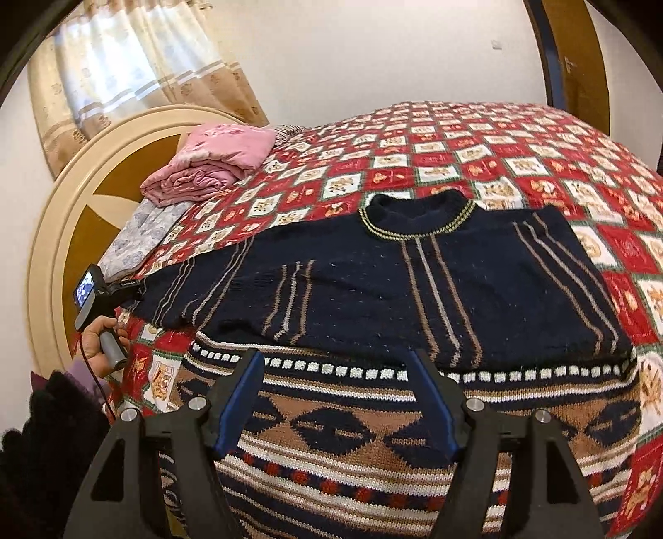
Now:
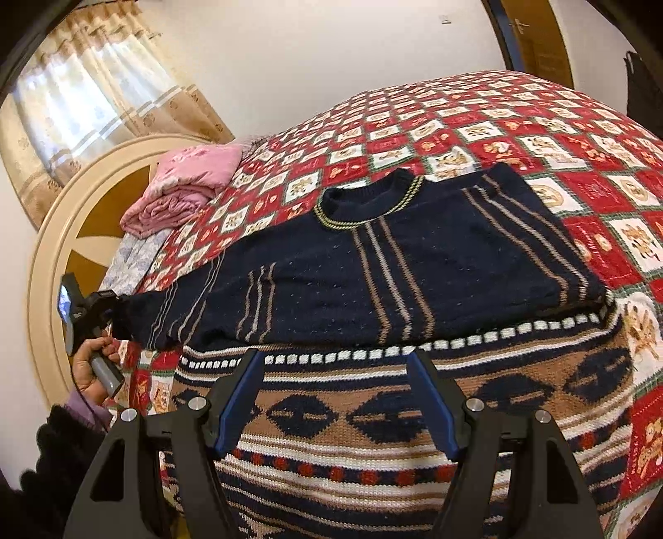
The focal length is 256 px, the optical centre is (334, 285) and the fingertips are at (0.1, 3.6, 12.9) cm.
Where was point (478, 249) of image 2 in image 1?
[525, 287]
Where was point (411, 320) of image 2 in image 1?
[460, 348]
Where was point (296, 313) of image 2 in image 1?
[335, 319]
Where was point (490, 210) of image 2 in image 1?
[539, 250]
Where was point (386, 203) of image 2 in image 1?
[436, 221]
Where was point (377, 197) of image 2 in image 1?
[427, 214]
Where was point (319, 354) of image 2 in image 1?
[359, 368]
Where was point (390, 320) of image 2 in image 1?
[438, 344]
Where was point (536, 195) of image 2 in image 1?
[580, 244]
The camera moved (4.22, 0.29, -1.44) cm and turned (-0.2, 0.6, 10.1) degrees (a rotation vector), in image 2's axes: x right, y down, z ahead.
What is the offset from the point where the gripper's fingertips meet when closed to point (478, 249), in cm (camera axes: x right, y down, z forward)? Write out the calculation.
Match in image 1: (525, 287)
Lens distortion: too large to triangulate
Depth ≈ 20.1 cm
Right of the camera ≈ 13.0 cm
Down from the camera ≈ -3.3 cm
From the fingertips = (right, down, depth) − fingertips = (13.0, -3.3, 20.1) − (0.1, 3.6, 12.9) = (12.9, -6.9, 7.2) cm
Would the fingertips close on that exact spot? no
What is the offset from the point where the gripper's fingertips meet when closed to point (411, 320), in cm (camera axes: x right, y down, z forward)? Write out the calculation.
Match in image 1: (460, 348)
Lens distortion: too large to triangulate
Depth ≈ 18.9 cm
Right of the camera ≈ 5.9 cm
Down from the camera ≈ 2.7 cm
From the fingertips = (right, down, depth) − fingertips = (5.9, 2.7, 18.9) − (0.1, 3.6, 12.9) = (5.8, -0.9, 6.0) cm
Would the fingertips close on that exact spot? no
